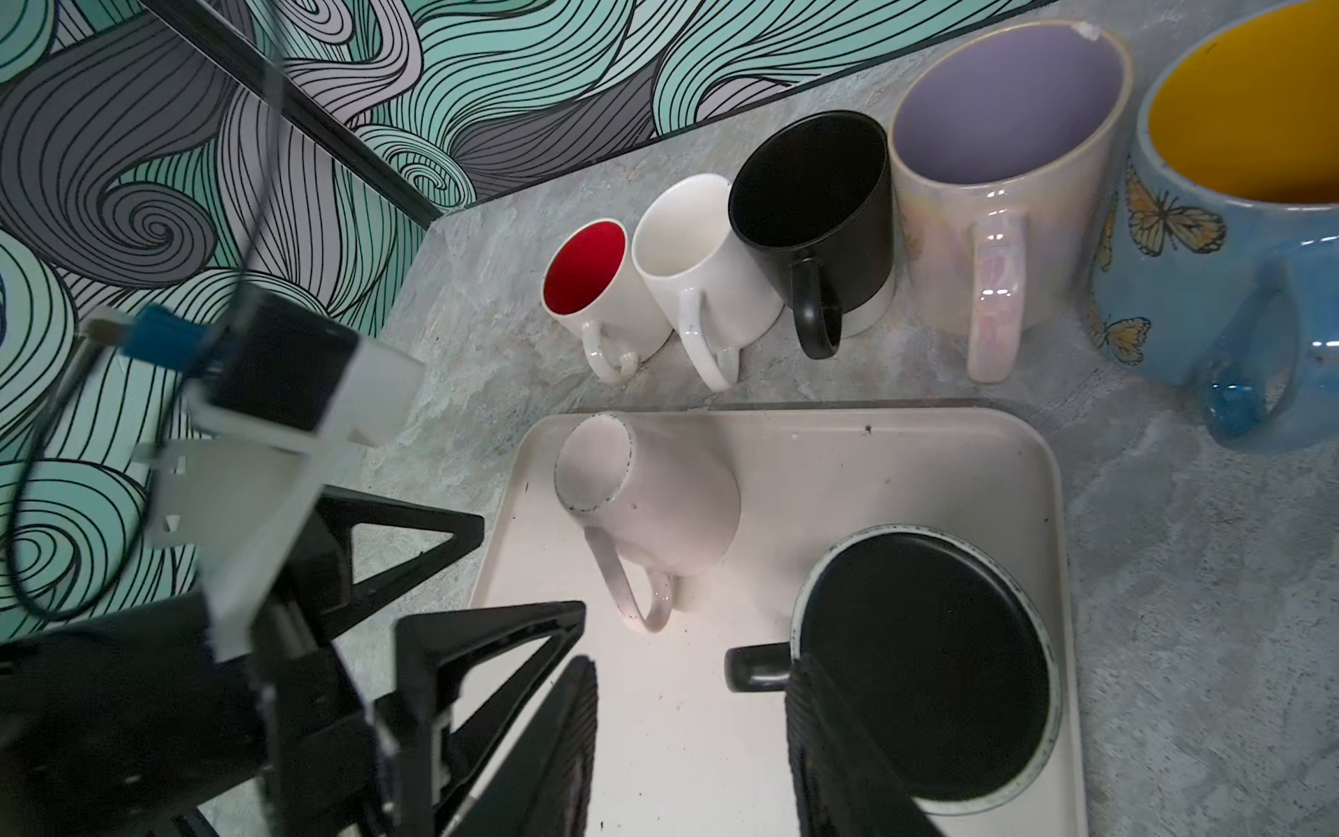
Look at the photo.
Trimming a strip off just one side edge, which side, right or left, would you crop to cut out the black mug at (811, 193) but keep the blue mug at (1215, 266)? Return JSON.
Answer: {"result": "left"}
If the blue mug at (1215, 266) and the black mug at (811, 193) were slid sideways until both sat on one line of sight from the camera, which would be hidden behind the other, the black mug at (811, 193) or the blue mug at (1215, 266)? Return JSON.
Answer: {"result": "the black mug"}
Starting at the blue mug at (1215, 266) and applying the offset to the white mug at (648, 492) twice, on which side of the white mug at (648, 492) do you land, left or right? Return JSON.
Answer: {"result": "left"}
Ranked by vertical place in the image, with rank 1 nearest the top edge, which of the blue mug at (1215, 266) or the white mug at (648, 492) has the lower-numbered rank? Return JSON.
Answer: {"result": "the blue mug"}
